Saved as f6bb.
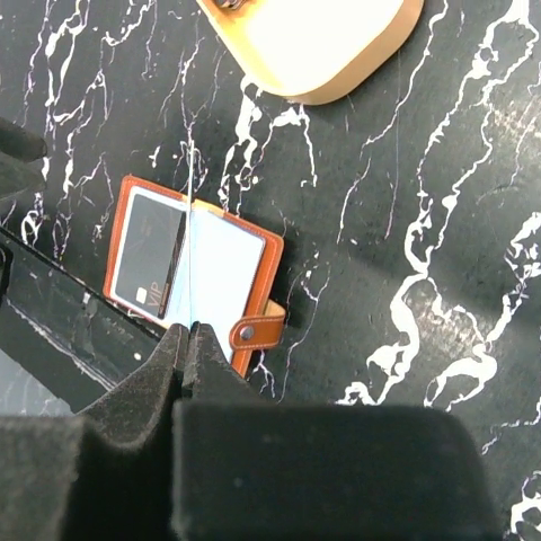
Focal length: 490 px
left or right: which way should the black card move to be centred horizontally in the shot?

right

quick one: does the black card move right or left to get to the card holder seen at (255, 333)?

right

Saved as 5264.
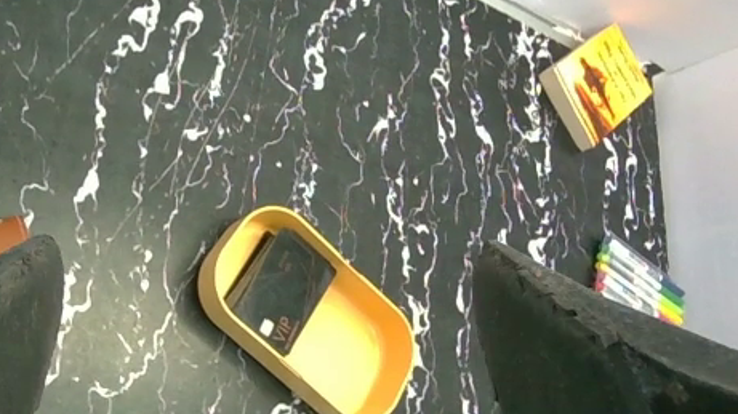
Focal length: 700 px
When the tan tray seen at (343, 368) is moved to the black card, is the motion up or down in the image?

up

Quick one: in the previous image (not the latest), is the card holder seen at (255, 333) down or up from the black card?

down

